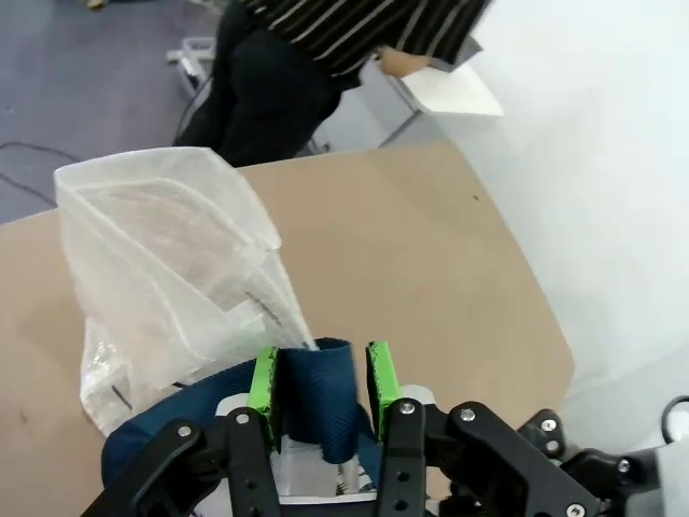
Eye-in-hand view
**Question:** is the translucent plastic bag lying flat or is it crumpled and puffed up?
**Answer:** the bag is crumpled and puffed up rather than lying flat.

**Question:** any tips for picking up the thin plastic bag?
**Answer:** pinch a bunched-up fold of it and lift gently so the thin plastic doesn't tear.

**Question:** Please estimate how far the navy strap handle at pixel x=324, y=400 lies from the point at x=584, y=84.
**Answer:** 1.419 m

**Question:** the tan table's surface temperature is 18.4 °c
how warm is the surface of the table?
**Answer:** the table's surface is at 18.4 °c.

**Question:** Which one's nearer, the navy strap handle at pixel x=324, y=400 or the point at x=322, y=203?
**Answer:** the navy strap handle at pixel x=324, y=400

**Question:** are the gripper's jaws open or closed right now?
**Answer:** they're partly open

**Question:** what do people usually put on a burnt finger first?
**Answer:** cool running water

